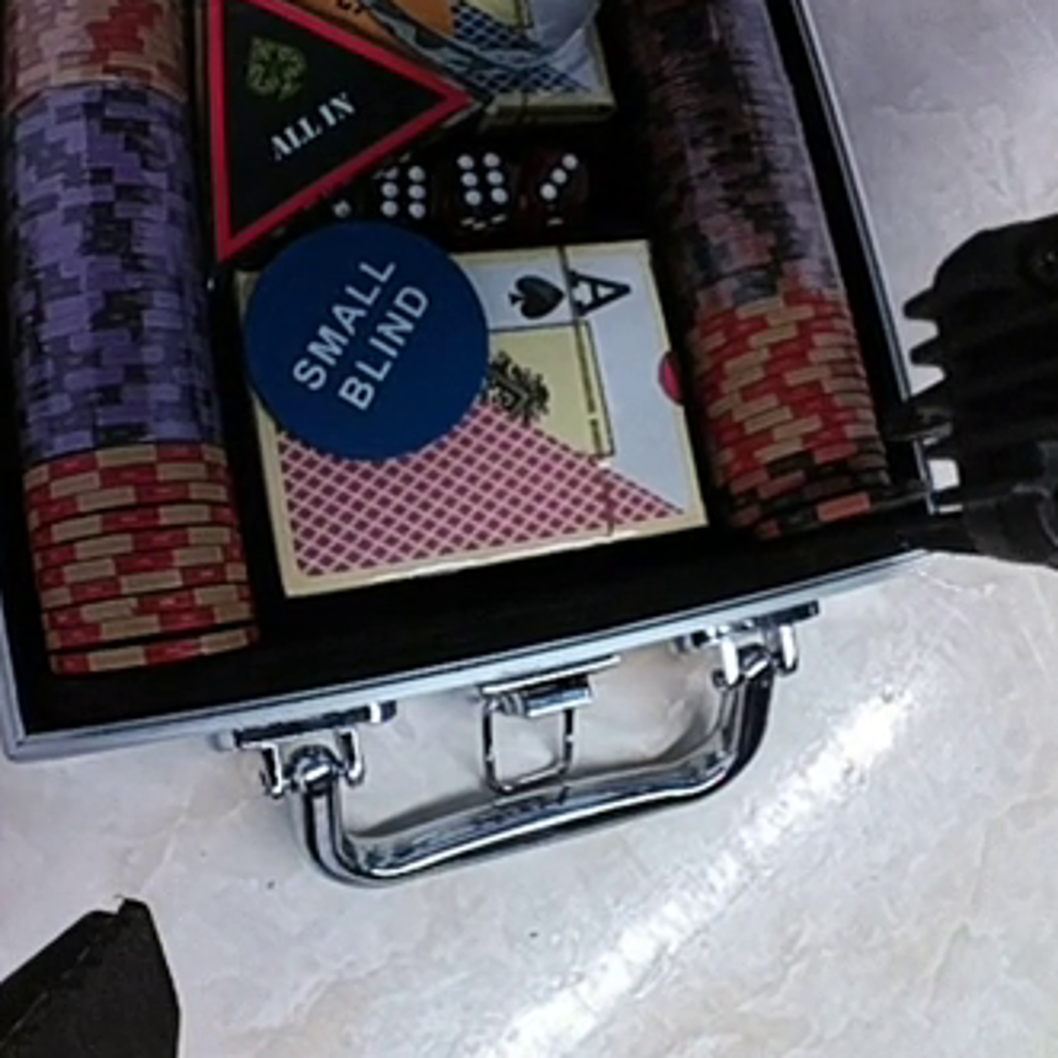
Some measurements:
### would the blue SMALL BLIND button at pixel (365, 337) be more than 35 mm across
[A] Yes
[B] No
A

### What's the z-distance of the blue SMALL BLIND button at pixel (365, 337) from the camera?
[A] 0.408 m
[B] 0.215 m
B

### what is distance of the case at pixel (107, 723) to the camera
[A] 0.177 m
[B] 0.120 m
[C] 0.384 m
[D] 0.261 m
A

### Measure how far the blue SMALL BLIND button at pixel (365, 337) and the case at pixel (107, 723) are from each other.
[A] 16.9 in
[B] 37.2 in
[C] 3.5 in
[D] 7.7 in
C

